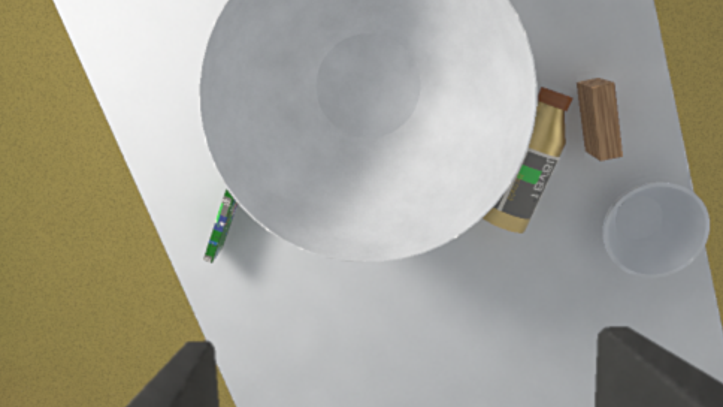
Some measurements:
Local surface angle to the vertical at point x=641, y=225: 90°
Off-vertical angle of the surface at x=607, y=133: 90°
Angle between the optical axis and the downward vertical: 18°
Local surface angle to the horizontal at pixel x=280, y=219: 80°
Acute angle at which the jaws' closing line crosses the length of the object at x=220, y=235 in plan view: 68°
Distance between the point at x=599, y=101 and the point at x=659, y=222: 158mm
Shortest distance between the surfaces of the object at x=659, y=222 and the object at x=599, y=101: 34mm
